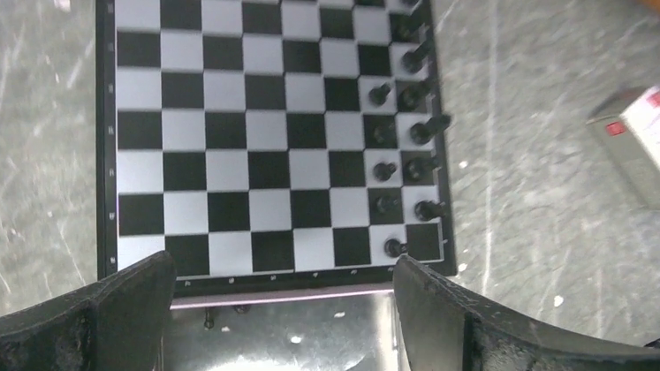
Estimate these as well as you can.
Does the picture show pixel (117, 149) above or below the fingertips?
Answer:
In the picture, pixel (117, 149) is above the fingertips.
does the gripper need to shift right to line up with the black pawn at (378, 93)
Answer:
yep
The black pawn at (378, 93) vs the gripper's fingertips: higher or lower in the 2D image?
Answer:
In the 2D image, the black pawn at (378, 93) appears higher than the gripper's fingertips.
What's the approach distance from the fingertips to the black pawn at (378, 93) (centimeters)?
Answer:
19.9cm from the fingertips.
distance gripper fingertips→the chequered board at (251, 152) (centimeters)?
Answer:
16.5cm from the fingertips.
